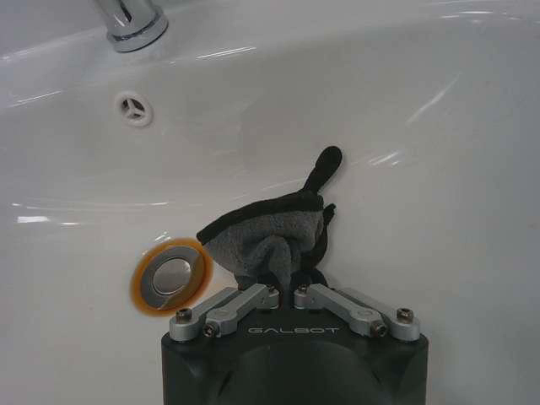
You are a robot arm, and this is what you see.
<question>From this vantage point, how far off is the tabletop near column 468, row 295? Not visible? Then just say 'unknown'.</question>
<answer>unknown</answer>
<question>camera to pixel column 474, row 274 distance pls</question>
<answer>Estimated at 20.5 centimeters.</answer>
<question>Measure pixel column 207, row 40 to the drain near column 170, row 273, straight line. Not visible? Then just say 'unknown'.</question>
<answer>Roughly 18.6 centimeters in a straight line.</answer>
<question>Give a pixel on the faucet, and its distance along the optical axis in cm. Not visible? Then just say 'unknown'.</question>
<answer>column 131, row 20, 24.6 centimeters</answer>
